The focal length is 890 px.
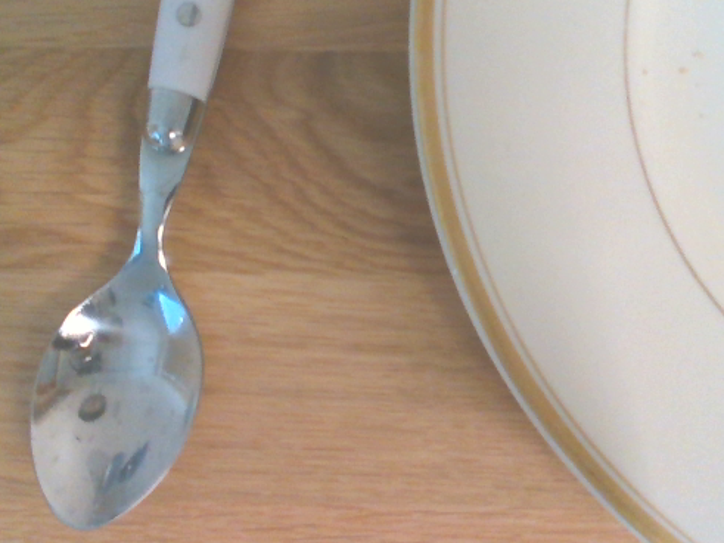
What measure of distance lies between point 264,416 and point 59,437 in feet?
0.142

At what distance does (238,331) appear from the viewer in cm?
19.6

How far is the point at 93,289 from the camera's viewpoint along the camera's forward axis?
19.8cm

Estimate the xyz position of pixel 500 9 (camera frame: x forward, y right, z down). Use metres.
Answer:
(0.180, 0.028, -0.053)

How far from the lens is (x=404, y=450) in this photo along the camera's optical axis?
0.643ft

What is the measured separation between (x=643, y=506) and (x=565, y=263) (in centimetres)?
4.9

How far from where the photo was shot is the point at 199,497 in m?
0.196

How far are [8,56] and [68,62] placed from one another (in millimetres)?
14

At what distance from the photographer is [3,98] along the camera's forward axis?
0.198 metres

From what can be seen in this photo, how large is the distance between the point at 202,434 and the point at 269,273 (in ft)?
0.124

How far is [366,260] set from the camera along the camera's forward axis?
197 mm

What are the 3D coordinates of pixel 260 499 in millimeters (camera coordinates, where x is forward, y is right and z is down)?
(196, -22, 49)

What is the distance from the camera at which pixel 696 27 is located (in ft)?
0.631

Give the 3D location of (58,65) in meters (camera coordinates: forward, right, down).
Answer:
(0.198, -0.068, -0.046)

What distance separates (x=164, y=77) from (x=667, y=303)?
114mm

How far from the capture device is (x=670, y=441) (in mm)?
179

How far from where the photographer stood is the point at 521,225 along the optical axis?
179 millimetres

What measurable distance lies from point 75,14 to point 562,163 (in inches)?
4.42
